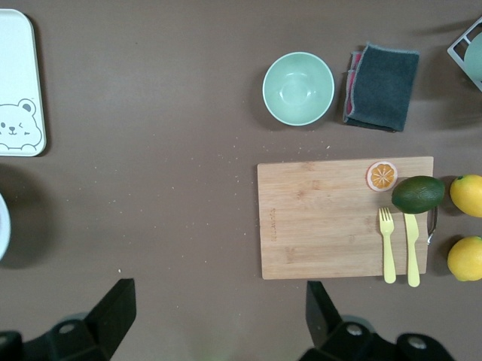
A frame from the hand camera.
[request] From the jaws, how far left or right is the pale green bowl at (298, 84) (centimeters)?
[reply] Right: 11.4 cm.
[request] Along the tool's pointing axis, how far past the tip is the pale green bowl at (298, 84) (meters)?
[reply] 0.379 m.
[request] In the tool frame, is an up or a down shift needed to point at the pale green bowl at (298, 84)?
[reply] Up.
